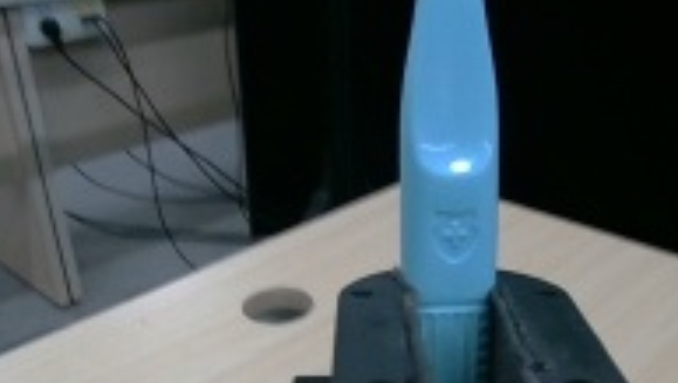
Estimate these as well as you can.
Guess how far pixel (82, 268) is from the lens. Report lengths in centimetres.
Approximately 181 centimetres
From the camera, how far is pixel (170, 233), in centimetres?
Approximately 194 centimetres
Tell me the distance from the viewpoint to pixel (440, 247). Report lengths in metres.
Approximately 0.10 metres
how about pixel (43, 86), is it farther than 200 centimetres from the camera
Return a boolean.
False
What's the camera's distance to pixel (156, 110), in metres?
Approximately 1.69 metres
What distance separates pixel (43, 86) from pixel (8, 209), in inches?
Approximately 13 inches
